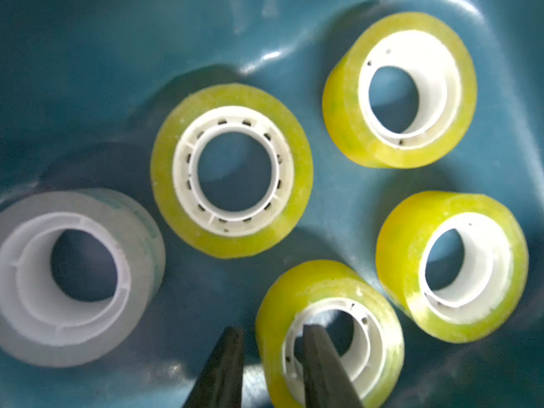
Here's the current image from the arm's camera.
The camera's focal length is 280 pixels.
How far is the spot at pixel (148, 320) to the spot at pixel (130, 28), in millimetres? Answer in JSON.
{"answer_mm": 88}
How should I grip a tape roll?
Grip it gently across its outer sides, or put one finger in the hole and pinch the ring, without crushing the core.
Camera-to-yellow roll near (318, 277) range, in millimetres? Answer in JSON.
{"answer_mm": 95}
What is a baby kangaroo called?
A joey
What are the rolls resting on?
The rolls are resting on a shiny dark teal surface.
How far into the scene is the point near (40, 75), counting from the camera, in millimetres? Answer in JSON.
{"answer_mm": 77}
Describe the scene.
Several rolls of tape lie spread out on a glossy dark teal surface. Most are yellowish with white cores, and one on the left is clear or greyish. Dark gripper fingers reach in from the bottom edge.
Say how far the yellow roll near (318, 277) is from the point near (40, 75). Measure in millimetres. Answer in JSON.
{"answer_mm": 102}
